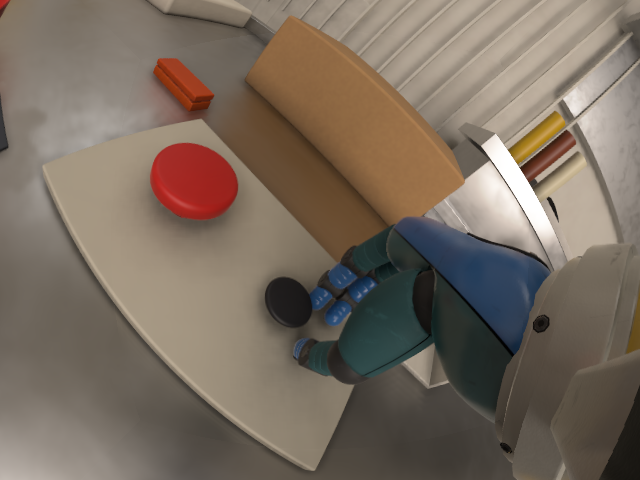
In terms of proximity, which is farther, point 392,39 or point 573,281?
point 392,39

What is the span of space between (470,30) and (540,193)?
0.937 metres

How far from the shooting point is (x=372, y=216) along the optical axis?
366 mm

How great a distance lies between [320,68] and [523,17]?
122.7cm

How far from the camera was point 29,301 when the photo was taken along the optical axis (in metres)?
0.077

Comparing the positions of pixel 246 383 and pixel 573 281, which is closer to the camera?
pixel 573 281

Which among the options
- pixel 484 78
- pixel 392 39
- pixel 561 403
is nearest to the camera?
pixel 561 403

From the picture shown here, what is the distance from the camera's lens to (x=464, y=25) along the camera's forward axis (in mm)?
845

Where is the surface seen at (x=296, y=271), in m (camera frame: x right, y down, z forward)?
(-0.018, 0.024, 0.202)

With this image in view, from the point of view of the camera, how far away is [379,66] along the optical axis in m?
1.122

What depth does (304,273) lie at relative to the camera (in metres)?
0.206

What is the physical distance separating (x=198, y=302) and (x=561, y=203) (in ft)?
5.376

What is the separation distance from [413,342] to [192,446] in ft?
0.407

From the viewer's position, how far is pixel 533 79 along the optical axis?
82.0 cm

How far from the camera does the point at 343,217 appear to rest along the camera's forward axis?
314 mm

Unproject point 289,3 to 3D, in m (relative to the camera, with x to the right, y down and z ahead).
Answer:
(-0.163, -1.263, 1.020)

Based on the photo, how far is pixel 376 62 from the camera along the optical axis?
1.117 m

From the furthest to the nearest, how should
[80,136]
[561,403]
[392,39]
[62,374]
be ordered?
[392,39] > [80,136] > [62,374] > [561,403]

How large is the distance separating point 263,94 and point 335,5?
1132mm

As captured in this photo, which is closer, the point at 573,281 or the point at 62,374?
the point at 573,281

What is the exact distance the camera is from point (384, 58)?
1092 millimetres

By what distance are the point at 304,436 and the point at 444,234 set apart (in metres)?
0.137

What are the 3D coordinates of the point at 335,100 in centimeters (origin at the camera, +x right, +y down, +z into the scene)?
(2.1, -18.6, 32.2)
